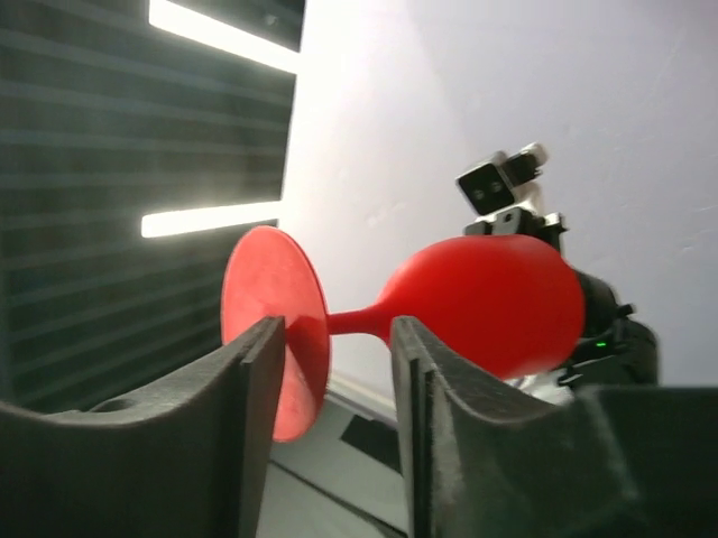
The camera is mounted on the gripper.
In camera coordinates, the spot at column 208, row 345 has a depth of 2.5 meters.
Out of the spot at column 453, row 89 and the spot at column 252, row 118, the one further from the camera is the spot at column 252, row 118.
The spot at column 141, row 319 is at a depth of 2.0 meters.
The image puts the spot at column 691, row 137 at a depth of 0.6 meters.
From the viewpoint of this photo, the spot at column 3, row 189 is 1.4 meters away.
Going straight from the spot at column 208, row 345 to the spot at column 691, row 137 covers 2.3 meters.
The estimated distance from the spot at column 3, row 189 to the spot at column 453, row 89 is 1.4 meters.
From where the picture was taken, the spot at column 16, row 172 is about 1.4 meters away.
